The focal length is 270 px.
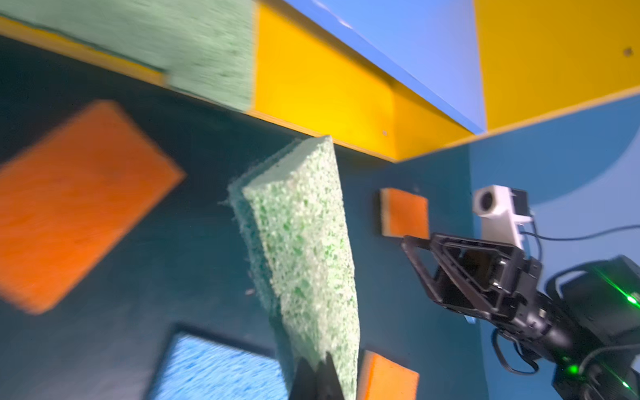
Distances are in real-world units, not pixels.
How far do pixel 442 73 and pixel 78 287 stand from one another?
344mm

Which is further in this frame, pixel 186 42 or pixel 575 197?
pixel 575 197

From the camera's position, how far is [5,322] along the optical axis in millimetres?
153

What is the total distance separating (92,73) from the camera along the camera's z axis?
195 millimetres

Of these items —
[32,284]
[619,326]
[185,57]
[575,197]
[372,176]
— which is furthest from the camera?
[575,197]

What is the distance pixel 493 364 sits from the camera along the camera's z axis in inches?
25.51

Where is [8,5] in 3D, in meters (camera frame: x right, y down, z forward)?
(-0.170, -0.100, 0.147)

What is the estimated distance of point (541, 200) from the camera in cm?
63.2

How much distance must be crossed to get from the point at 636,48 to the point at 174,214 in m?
0.446

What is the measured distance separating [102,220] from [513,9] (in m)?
0.474

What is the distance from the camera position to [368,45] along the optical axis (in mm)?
192

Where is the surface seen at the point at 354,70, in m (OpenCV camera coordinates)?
(0.049, -0.172, 0.393)

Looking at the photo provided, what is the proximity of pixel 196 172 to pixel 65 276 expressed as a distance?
111 millimetres

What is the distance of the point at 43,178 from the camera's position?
6.15 inches

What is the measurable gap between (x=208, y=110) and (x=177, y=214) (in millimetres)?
94

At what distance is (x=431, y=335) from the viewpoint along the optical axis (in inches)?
19.24

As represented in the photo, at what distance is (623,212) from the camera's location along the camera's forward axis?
0.547m

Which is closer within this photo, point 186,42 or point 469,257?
point 186,42

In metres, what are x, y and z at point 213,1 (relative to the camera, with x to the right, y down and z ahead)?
(-0.090, -0.156, 0.230)

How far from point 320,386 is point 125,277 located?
0.185 m

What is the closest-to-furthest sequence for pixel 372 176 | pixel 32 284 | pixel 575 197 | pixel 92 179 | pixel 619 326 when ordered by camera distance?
pixel 32 284 < pixel 92 179 < pixel 619 326 < pixel 372 176 < pixel 575 197

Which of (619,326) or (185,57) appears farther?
(619,326)

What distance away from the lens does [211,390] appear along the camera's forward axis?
0.213 metres
